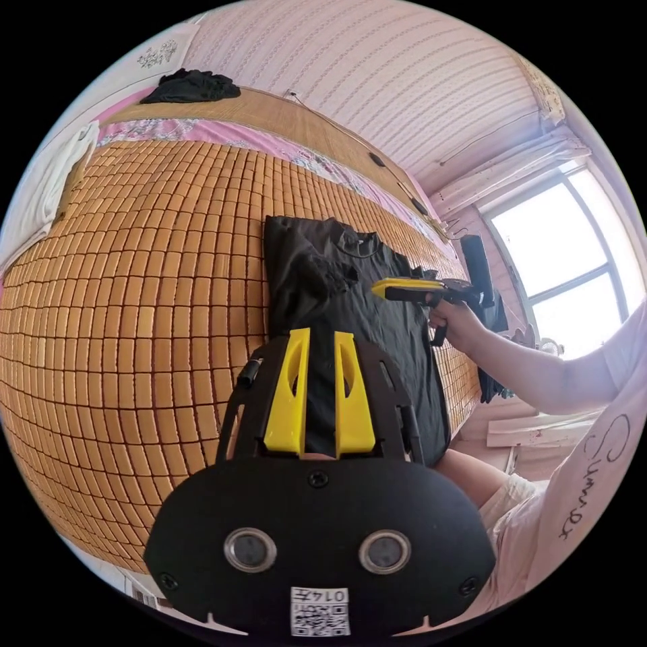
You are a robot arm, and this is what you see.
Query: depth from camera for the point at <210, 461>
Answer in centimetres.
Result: About 17.7 centimetres.
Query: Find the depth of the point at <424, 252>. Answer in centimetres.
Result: Roughly 78.4 centimetres.
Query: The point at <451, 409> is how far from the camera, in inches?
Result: 21.5 inches from the camera.
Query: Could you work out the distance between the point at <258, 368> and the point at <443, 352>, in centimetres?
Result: Looks like 67.9 centimetres.
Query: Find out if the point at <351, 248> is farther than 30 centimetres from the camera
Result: Yes
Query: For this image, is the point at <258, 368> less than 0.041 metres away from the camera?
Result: No
